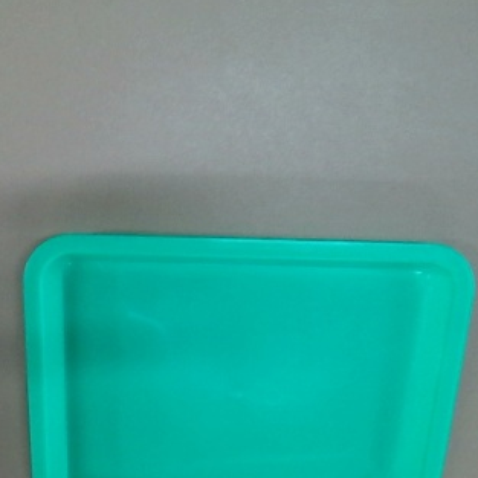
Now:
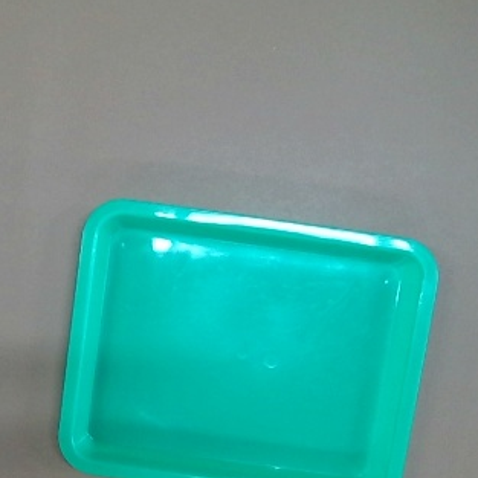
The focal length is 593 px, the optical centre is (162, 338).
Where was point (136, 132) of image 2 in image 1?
[73, 136]
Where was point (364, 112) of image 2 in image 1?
[370, 75]
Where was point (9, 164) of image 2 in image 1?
out of view
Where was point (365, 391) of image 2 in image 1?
[387, 419]
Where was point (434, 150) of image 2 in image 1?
[465, 116]
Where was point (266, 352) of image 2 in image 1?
[265, 387]
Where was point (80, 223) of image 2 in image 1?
[20, 261]
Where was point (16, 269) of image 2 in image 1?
out of view
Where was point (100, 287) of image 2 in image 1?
[56, 338]
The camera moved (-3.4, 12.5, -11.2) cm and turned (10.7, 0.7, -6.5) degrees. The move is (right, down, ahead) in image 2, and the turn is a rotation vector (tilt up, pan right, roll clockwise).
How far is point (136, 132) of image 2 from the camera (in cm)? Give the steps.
Match in image 1: (73, 136)
Lens distortion: small
With the camera's turn undone = (73, 136) rotated by (-10.7, -0.7, 6.5) degrees = (86, 244)
Disparity in y = 244 - 132 = 112 px
Pixels from centre = 244 - 338 = -94 px
Depth = (focal length * move down - pixels from centre * move ahead) / disparity = (593 * 12.5 - (-94) * (-11.2)) / 112 = (7412.5 - 1052.8) / 112 = 6359.7 / 112 = 56.8 cm
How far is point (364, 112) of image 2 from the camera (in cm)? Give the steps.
Match in image 1: (370, 75)
Lens distortion: small
With the camera's turn undone = (370, 75) rotated by (-10.7, -0.7, 6.5) degrees = (371, 222)
Disparity in y = 222 - 112 = 110 px
Pixels from centre = 222 - 338 = -116 px
Depth = (focal length * move down - pixels from centre * move ahead) / disparity = (593 * 12.5 - (-116) * (-11.2)) / 110 = (7412.5 - 1299.2) / 110 = 6113.3 / 110 = 55.6 cm
